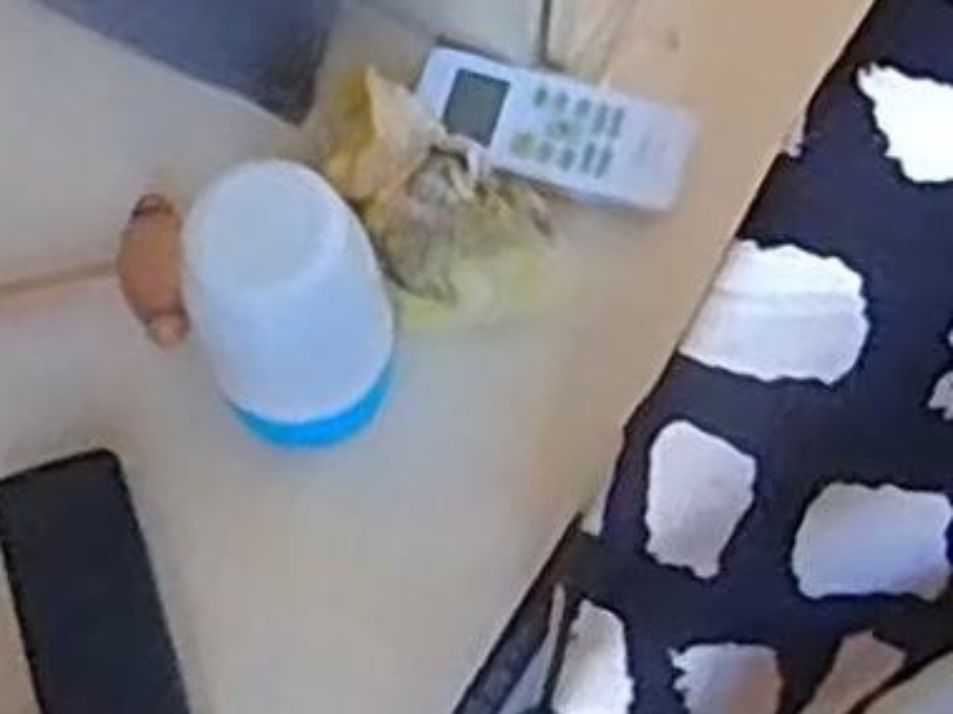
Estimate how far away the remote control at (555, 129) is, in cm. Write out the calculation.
Edge pixels: (414, 91), (685, 171)
Actual size across the line of sight ≈ 13.2 cm
Size in the image = √((685 − 414)² + (171 − 91)²) = 283 px
Focal length ≈ 1720 px
Depth = focal length × actual size / size in the image = 1720 × 13.2 / 283 = 80.2 cm
